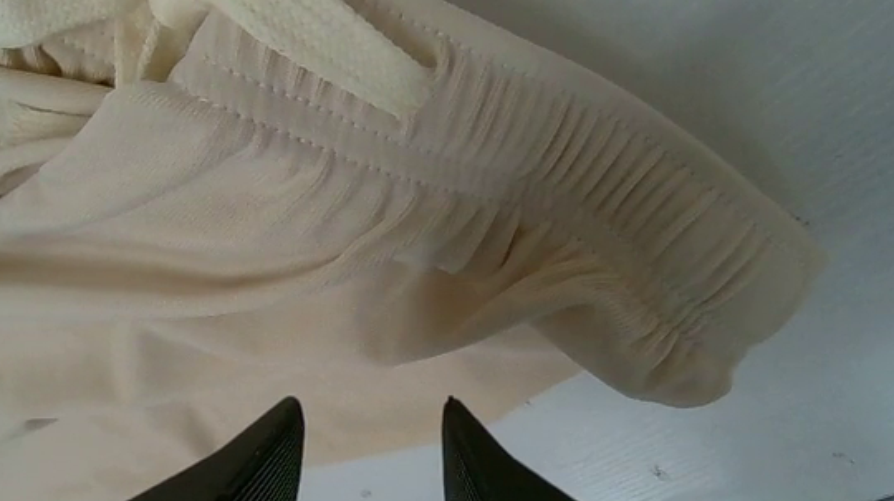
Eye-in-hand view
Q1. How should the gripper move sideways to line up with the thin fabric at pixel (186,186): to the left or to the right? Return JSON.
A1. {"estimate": "left"}

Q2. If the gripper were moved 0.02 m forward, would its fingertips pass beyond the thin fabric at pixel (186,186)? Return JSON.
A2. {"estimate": false}

